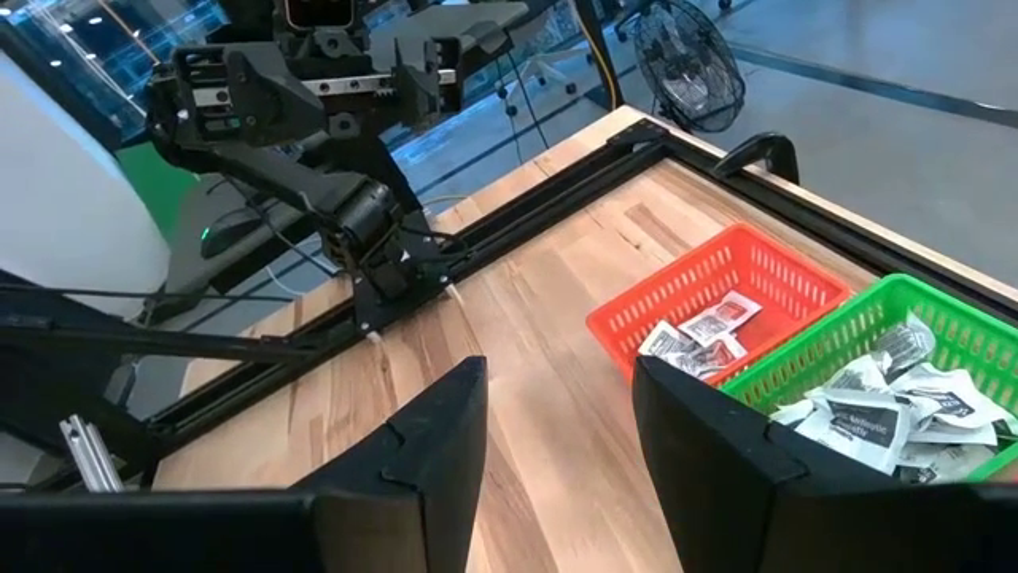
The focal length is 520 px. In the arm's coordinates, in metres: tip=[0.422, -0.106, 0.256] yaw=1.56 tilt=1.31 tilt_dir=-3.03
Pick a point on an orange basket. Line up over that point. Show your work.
Orange basket: at (740, 263)
Where the gripper would land: below the picture
Error right in the picture ≈ 0.087 m
Error up in the picture ≈ 0.276 m
Picture right, in the arm's axes = (cos(yaw), sin(yaw)) = (cos(1.56), sin(1.56)) = (0.011, 1.000)
Picture up, in the arm's axes = (-sin(yaw), cos(yaw)) = (-1.000, 0.011)
Move = error right × picture right + error up × picture up = 0.087 × (0.011, 1.000) + 0.276 × (-1.000, 0.011) = (-0.275, 0.090) m
New position = tip + move = (0.422, -0.106) + (-0.275, 0.090) = (0.147, -0.016) m
Length of the move = √((-0.275)² + 0.090²) = 0.289 m
Lined up before the move (within 0.02 m)? 0.289 ≥ 0.02, so no
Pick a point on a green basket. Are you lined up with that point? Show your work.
Green basket: at (977, 341)
Where the gripper would land: below the picture
Error right in the picture ≈ 0.173 m
Error up in the picture ≈ 0.133 m
Picture right, in the arm's axes = (cos(yaw), sin(yaw)) = (cos(1.56), sin(1.56)) = (0.011, 1.000)
Picture up, in the arm's axes = (-sin(yaw), cos(yaw)) = (-1.000, 0.011)
Move = error right × picture right + error up × picture up = 0.173 × (0.011, 1.000) + 0.133 × (-1.000, 0.011) = (-0.131, 0.174) m
New position = tip + move = (0.422, -0.106) + (-0.131, 0.174) = (0.291, 0.068) m
Length of the move = √((-0.131)² + 0.174²) = 0.218 m
Lined up (within 0.02 m)? 0.218 ≥ 0.02, so no
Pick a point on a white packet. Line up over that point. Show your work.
White packet: at (734, 311)
Where the gripper would land: below the picture
Error right in the picture ≈ 0.067 m
Error up in the picture ≈ 0.246 m
Picture right, in the arm's axes = (cos(yaw), sin(yaw)) = (cos(1.56), sin(1.56)) = (0.011, 1.000)
Picture up, in the arm's axes = (-sin(yaw), cos(yaw)) = (-1.000, 0.011)
Move = error right × picture right + error up × picture up = 0.067 × (0.011, 1.000) + 0.246 × (-1.000, 0.011) = (-0.245, 0.070) m
New position = tip + move = (0.422, -0.106) + (-0.245, 0.070) = (0.177, -0.036) m
Length of the move = √((-0.245)² + 0.070²) = 0.255 m
Lined up before the move (within 0.02 m)? 0.255 ≥ 0.02, so no
